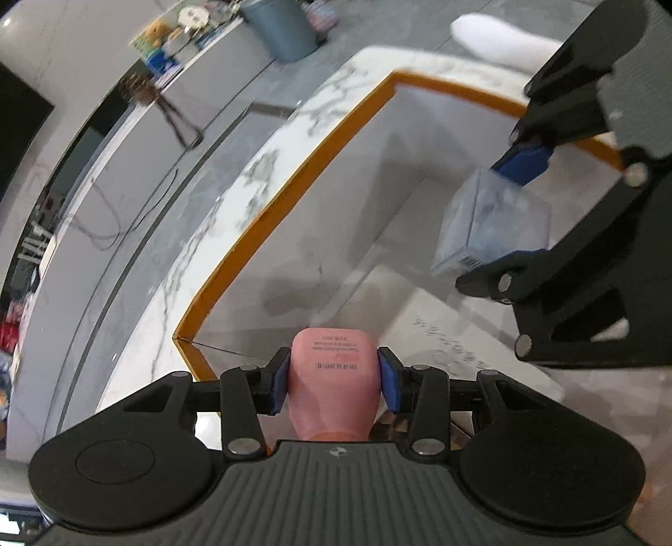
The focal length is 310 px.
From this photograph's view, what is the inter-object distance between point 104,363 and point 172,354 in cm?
114.4

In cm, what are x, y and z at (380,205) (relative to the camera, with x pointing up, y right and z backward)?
(5.4, 3.2, -22.2)

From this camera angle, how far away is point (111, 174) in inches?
42.19

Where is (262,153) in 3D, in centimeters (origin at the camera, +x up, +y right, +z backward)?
(15.5, -9.1, -35.4)

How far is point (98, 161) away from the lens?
3.639 ft

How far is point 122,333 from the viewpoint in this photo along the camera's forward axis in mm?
1040

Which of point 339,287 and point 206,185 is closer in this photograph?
point 339,287

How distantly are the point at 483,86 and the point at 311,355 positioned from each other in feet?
1.046

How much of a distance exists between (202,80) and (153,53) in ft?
1.141

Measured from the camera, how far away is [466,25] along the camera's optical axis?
10.91 inches

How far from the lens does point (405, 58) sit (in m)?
0.325

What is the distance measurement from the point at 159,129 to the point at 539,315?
60.69 inches

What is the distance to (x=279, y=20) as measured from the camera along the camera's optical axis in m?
1.038

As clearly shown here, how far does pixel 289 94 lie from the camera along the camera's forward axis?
3.727 ft

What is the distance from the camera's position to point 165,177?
1292 millimetres

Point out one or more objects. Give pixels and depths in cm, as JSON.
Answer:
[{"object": "pink bottle", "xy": [334, 374], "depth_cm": 12.6}, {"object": "orange-rimmed box", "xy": [290, 198], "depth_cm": 16.9}]

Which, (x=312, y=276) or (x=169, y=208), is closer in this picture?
(x=312, y=276)

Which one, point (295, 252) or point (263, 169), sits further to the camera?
point (263, 169)
